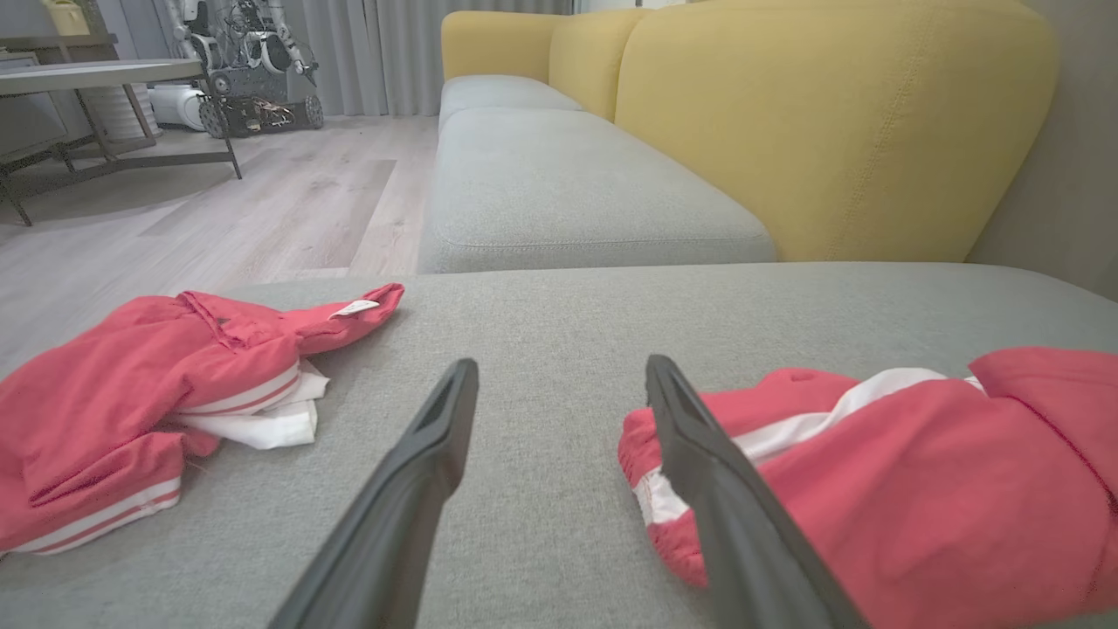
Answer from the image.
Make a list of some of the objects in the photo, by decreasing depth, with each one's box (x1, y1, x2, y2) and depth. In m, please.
1. grey curtain: [287, 0, 571, 115]; 3.096 m
2. wheeled robot: [166, 0, 324, 138]; 2.571 m
3. grey yellow sofa: [419, 0, 1057, 273]; 0.897 m
4. red jacket: [619, 348, 1118, 629]; 0.178 m

